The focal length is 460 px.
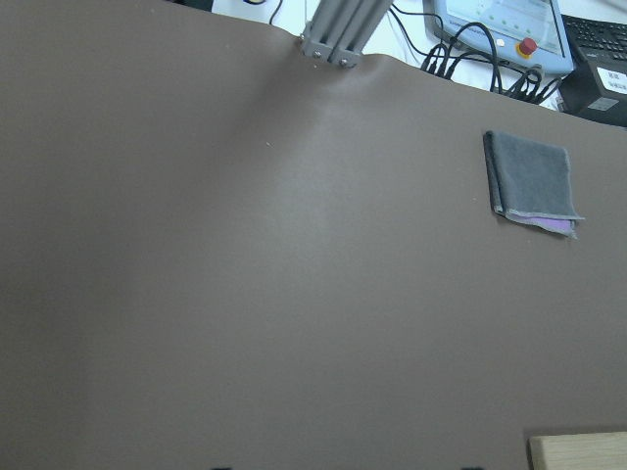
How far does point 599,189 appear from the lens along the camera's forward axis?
62.1 centimetres

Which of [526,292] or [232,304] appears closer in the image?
[232,304]

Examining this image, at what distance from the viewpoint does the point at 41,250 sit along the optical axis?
34.9cm

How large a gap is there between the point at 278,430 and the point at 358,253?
17.8 cm

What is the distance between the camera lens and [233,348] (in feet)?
1.221

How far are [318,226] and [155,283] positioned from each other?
0.524 feet

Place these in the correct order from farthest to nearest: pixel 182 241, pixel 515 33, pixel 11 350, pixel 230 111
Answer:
1. pixel 515 33
2. pixel 230 111
3. pixel 182 241
4. pixel 11 350

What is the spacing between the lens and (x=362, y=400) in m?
0.394

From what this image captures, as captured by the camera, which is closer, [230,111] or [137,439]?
[137,439]

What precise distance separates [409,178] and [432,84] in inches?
6.07

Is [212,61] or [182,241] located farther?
[212,61]

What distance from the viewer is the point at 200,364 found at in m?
0.358

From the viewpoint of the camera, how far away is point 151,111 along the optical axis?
1.396 ft

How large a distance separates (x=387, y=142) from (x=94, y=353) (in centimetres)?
36.0

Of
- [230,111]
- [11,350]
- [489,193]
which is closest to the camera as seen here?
[11,350]

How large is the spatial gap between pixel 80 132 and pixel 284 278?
0.714 ft

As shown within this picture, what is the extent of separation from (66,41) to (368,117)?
0.312m

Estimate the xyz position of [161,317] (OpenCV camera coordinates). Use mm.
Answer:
(-121, 63, 361)

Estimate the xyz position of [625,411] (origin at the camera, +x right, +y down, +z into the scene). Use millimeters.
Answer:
(339, 190, 493)

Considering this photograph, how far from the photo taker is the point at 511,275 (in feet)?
1.665

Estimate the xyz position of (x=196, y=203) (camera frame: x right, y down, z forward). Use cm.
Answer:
(-10.5, -3.1, 40.7)

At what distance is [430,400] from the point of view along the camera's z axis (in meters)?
0.417

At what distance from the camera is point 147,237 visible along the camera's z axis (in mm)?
381
